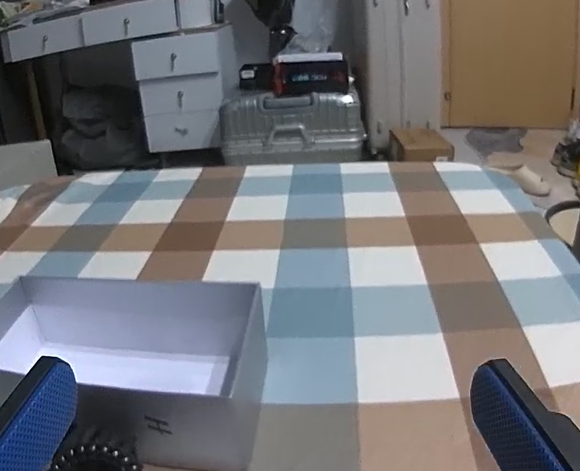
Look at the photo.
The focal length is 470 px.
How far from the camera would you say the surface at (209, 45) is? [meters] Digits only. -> 1.644
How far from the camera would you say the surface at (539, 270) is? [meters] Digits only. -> 0.381
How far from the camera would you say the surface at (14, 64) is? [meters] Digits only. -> 1.777
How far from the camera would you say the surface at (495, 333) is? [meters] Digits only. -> 0.318
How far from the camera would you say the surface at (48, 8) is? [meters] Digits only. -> 1.596
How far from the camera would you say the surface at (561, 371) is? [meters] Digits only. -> 0.274
